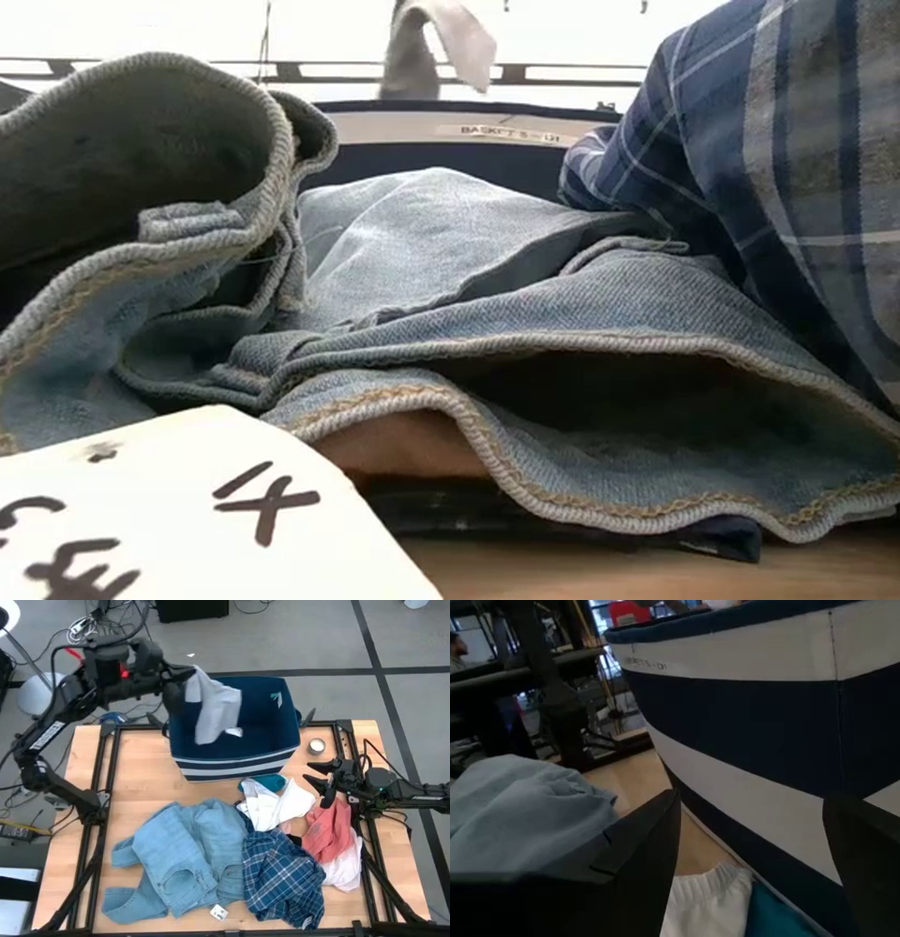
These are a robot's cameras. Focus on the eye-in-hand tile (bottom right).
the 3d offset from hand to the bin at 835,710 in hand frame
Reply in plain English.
4.0 cm right, 1.6 cm up and 5.1 cm forward, gripper frame.
